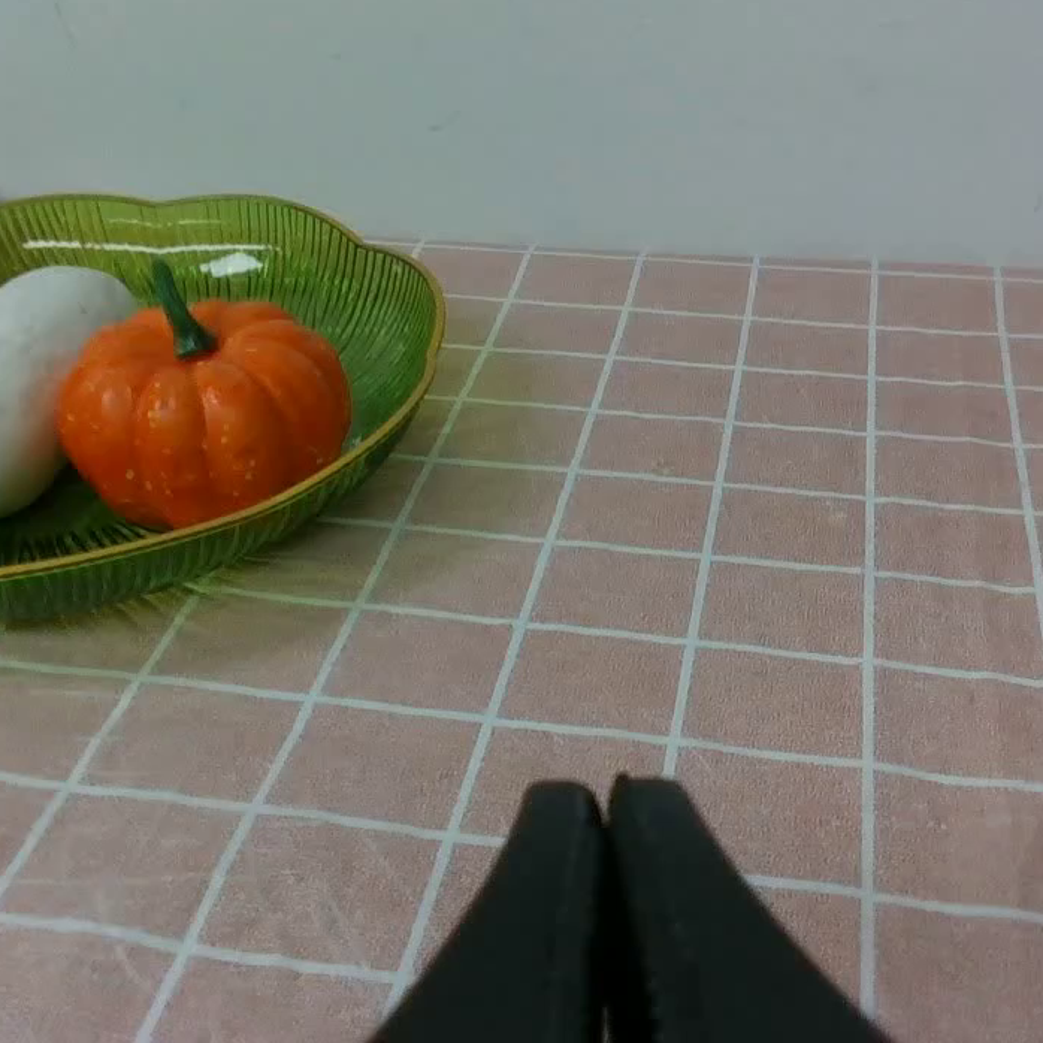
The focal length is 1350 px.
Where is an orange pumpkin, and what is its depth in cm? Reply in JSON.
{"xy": [203, 390], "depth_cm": 38.3}
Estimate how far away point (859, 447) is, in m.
0.45
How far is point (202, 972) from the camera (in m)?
0.29
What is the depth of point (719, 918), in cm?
9.0
